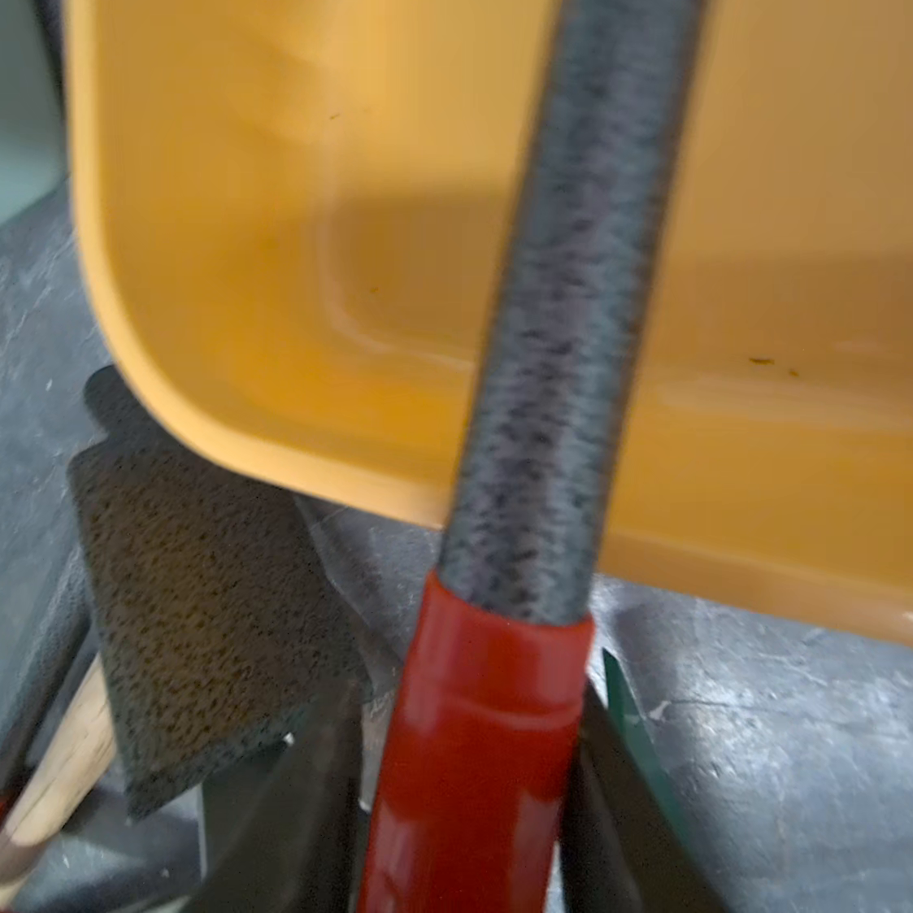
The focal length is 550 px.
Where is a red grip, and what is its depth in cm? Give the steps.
Location: (486, 718)
Opposite edges: (386, 740), (567, 776)
Apparent span = √((567 − 386)² + (776 − 740)²) = 185 px
Real span ≈ 2.4 cm
Depth = focal length × real span ÷ apparent span = 550 × 2.4 ÷ 185 = 7.1 cm
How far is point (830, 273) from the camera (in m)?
0.131
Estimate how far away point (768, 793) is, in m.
0.151
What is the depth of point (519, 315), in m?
0.070
